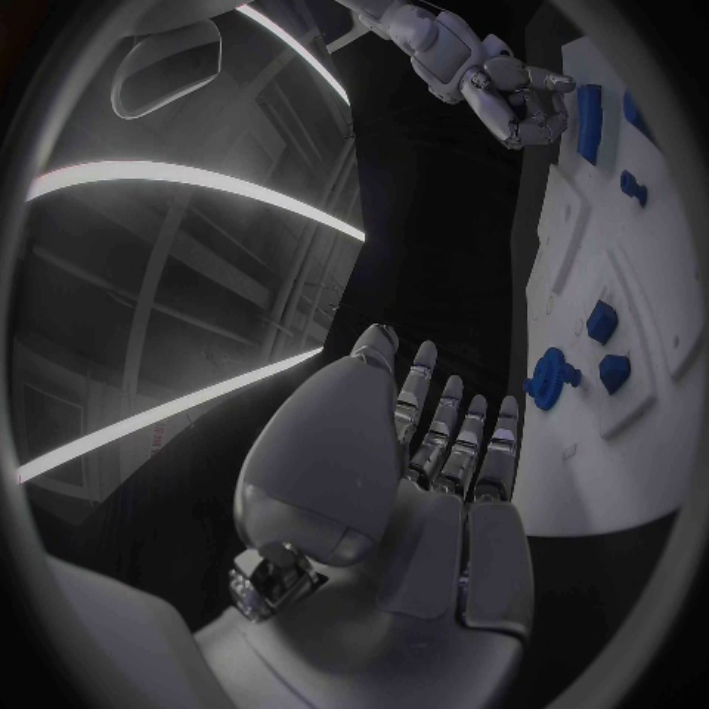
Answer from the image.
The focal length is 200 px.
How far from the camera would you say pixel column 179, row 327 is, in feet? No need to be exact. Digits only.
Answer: 5
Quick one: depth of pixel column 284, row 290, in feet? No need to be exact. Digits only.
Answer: 9
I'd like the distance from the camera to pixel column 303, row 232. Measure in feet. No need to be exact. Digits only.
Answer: 9
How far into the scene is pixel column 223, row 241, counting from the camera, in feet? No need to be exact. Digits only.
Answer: 6
